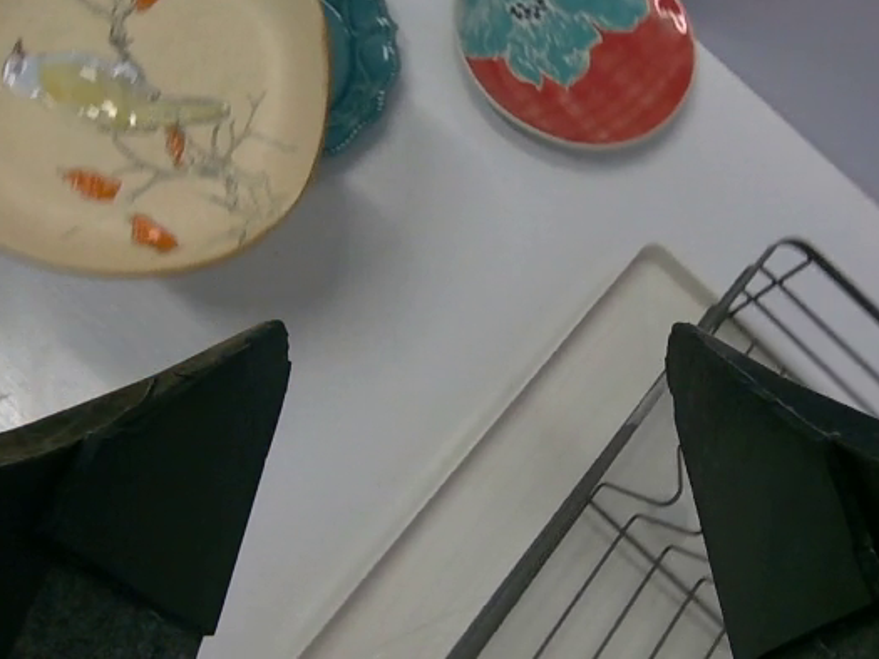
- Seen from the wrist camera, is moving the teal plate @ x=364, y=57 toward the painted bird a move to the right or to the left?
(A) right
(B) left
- B
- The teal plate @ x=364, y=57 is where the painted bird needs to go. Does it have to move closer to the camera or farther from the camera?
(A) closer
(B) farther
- B
